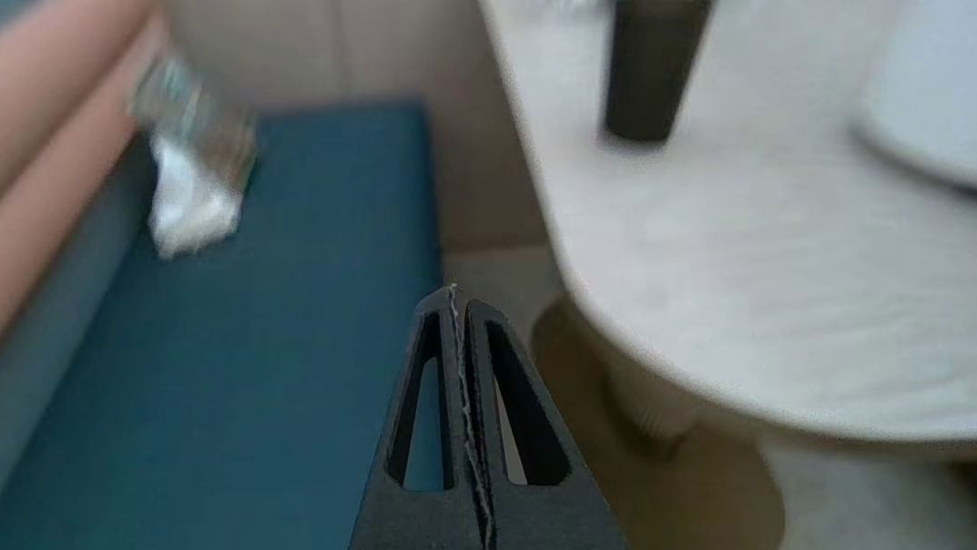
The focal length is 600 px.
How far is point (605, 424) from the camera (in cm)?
117.6
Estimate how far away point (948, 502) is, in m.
1.031
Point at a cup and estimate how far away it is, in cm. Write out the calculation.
Pixel: (648, 68)
Opposite edges: (607, 65), (690, 73)
Span in the image = sqrt((690 - 607)^2 + (73 - 65)^2) = 83 px
Physical span ≈ 6.4 cm
Distance from the camera = focal length * physical span / span in the image = 600 * 6.4 / 83 = 46.3 cm
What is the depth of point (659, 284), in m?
0.370
